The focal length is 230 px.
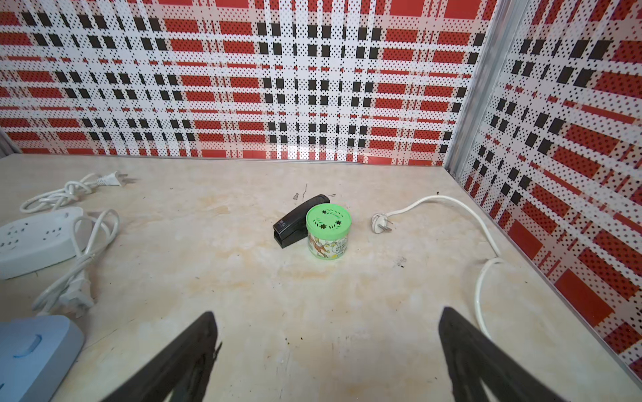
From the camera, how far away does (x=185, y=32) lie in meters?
0.489

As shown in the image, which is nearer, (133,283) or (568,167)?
(133,283)

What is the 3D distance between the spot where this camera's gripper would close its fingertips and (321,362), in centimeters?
17.6

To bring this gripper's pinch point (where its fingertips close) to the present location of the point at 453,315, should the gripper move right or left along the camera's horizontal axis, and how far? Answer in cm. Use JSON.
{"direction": "right", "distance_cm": 5.0}

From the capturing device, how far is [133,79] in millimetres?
536

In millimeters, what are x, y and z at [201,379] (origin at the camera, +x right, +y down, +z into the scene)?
(-46, 64, 83)

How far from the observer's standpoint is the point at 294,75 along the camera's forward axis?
54.1 cm

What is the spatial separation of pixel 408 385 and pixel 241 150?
61.1 cm

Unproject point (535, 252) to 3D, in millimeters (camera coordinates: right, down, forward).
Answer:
(382, 95, 406)

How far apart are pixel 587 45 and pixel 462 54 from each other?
0.699ft

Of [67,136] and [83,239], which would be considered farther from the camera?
[67,136]

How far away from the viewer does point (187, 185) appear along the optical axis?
485 mm

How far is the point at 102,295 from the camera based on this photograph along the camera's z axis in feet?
0.917

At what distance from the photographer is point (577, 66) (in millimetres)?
345

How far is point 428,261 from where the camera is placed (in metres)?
0.342

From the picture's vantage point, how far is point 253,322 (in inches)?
10.29

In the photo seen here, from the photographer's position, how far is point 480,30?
483 mm

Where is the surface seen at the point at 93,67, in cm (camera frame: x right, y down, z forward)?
(-53.7, -27.8, 51.8)

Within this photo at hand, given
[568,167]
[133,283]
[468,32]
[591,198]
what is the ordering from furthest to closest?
[468,32], [568,167], [591,198], [133,283]

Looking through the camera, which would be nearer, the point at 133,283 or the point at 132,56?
the point at 133,283

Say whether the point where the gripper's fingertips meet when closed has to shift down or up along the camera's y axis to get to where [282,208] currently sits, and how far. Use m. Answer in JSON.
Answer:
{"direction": "up", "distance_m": 0.028}

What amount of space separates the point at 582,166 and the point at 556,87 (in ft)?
0.445

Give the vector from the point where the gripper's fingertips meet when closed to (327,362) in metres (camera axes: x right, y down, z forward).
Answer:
(0.004, 0.111, 0.138)

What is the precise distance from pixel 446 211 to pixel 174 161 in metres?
0.644

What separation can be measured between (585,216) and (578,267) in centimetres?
7.4

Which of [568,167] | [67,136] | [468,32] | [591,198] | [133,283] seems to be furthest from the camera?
[67,136]

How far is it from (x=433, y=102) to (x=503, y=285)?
16.59 inches
